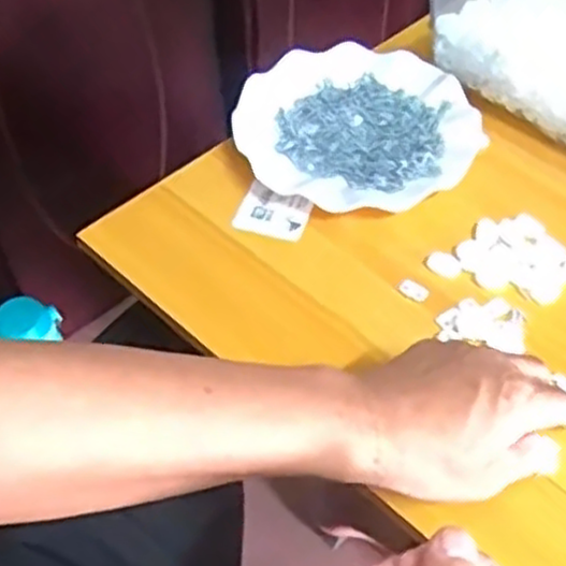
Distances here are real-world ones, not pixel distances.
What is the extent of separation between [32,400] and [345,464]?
0.482 feet

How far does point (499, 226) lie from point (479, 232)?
0.051 ft

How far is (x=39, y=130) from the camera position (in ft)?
2.807

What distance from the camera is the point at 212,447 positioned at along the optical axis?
35.2 cm

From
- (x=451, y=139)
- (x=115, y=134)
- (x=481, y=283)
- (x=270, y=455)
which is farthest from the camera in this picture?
(x=115, y=134)

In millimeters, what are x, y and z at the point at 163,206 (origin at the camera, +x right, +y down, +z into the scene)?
(-84, -54, 573)

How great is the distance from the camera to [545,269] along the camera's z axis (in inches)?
21.32

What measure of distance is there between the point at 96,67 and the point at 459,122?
1.320 ft

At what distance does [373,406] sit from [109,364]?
130 mm

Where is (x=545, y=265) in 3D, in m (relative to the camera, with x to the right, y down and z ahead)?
(0.181, -0.012, 0.543)

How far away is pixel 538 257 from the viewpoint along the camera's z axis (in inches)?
21.53

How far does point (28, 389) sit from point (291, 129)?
357 millimetres

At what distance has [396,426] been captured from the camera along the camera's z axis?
384 millimetres

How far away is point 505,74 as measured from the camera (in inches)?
24.18

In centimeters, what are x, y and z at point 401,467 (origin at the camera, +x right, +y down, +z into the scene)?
(5.7, 8.9, 38.4)

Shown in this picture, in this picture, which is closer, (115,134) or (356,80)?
(356,80)

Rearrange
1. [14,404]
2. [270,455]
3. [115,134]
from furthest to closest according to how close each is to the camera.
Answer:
[115,134] > [270,455] > [14,404]

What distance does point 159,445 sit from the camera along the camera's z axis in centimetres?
34.2

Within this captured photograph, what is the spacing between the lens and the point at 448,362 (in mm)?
408

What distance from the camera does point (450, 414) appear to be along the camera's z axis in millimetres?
391

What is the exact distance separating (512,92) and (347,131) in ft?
0.440

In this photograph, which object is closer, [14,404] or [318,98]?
[14,404]

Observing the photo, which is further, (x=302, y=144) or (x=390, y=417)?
(x=302, y=144)
